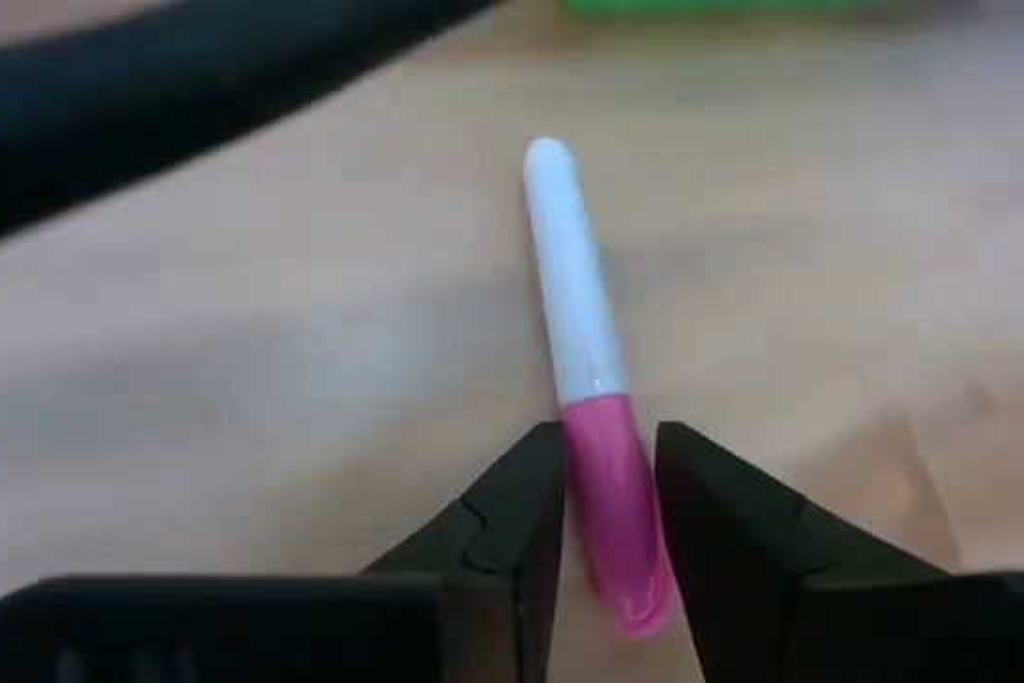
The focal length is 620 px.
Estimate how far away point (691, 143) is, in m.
0.11
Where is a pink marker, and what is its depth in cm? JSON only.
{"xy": [611, 471], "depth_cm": 9.1}
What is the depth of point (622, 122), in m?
0.11
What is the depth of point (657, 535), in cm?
9.5
